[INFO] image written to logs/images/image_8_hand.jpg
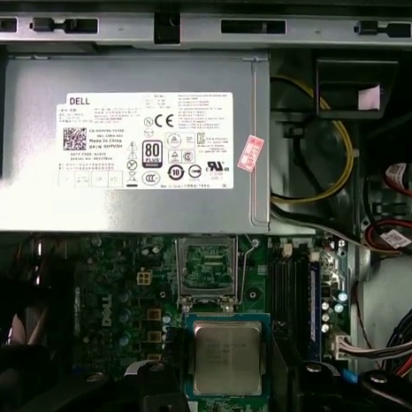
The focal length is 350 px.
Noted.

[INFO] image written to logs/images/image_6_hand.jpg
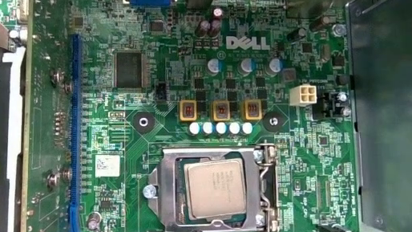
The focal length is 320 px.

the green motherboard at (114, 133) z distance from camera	17.6 centimetres.
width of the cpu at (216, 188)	3.1 centimetres.
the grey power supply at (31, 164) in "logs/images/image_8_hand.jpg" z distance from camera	15.2 centimetres.
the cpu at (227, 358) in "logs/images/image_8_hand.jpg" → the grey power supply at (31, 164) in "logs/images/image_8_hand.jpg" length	12.1 centimetres.
